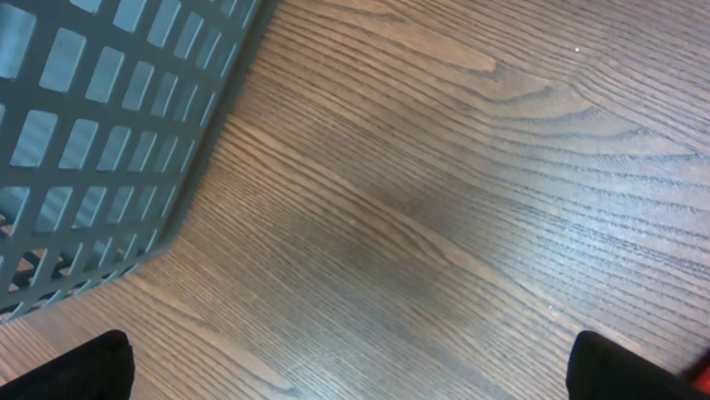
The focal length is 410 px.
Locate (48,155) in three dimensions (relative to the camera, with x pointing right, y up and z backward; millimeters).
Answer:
(-140, 21, -183)

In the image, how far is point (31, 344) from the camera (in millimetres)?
386

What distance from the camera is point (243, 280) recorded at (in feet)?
1.08

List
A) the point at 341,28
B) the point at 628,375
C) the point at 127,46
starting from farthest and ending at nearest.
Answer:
the point at 341,28
the point at 127,46
the point at 628,375

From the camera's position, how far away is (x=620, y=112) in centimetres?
26.7

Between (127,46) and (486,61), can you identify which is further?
(486,61)

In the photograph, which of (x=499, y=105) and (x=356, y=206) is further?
(x=356, y=206)

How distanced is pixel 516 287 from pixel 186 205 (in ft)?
0.86

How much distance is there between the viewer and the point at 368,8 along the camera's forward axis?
30.6cm

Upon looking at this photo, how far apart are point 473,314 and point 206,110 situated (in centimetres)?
23.6

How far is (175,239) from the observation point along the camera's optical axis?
1.135 feet

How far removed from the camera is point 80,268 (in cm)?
24.1

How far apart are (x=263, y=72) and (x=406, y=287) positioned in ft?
0.66

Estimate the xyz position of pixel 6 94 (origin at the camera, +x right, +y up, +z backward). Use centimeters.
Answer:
(-13.7, 4.2, -15.7)

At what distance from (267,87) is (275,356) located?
21.4 centimetres

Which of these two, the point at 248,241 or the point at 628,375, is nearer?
the point at 628,375

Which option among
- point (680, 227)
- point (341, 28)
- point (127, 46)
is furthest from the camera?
point (341, 28)

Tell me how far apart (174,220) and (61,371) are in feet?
0.88

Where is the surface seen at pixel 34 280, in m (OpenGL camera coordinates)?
(-0.169, -0.042, -0.209)

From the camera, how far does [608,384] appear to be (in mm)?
71

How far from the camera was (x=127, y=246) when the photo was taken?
0.907 feet

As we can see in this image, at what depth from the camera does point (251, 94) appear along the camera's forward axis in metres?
0.33

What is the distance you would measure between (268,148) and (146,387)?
240 millimetres
